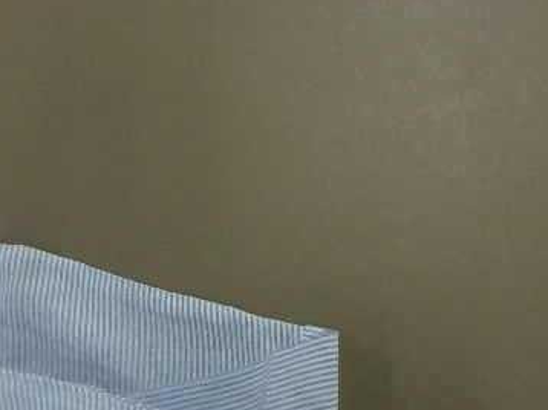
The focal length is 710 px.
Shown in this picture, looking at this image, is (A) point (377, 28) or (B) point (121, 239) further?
(A) point (377, 28)

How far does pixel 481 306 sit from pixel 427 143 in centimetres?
8.3

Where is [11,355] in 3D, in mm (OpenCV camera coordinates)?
(-115, 66, 317)

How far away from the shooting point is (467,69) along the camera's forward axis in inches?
13.81

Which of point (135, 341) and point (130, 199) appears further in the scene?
point (130, 199)

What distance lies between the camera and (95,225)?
0.341 meters

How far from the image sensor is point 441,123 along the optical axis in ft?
1.123

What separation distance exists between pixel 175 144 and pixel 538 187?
175 millimetres

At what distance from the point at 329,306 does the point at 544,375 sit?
9.7 cm

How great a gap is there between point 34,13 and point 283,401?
246 millimetres

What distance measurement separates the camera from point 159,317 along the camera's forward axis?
0.318 meters

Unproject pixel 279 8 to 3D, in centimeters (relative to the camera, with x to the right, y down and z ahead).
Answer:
(0.3, -10.3, 37.2)

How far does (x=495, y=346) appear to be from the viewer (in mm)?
305

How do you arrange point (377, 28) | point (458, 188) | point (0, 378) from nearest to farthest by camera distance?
1. point (0, 378)
2. point (458, 188)
3. point (377, 28)

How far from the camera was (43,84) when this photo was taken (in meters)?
0.370

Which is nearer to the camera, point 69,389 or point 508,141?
point 69,389

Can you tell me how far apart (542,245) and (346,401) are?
0.114 metres

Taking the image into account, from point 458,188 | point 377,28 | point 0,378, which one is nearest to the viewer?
point 0,378

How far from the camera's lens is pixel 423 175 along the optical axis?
1.096 feet

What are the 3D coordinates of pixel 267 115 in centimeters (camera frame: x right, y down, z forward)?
(-0.3, -4.4, 35.1)

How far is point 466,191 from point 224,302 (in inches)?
4.88

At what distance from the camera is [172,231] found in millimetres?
335

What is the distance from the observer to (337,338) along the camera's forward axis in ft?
0.942
